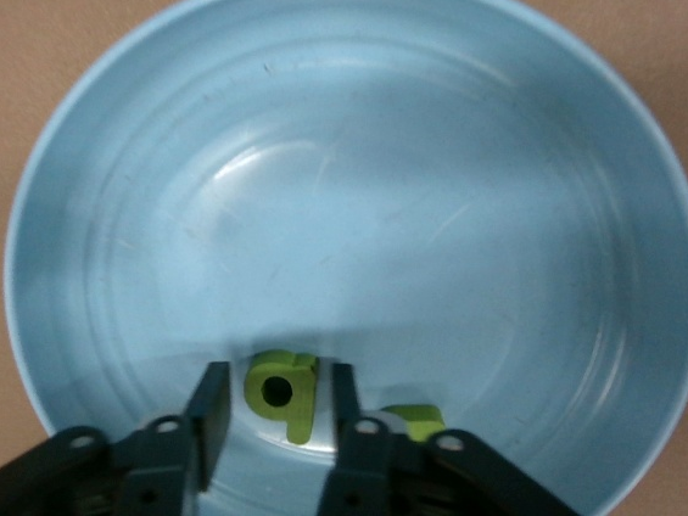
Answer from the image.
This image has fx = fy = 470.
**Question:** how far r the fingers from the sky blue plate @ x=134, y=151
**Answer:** Roughly 0.098 m.

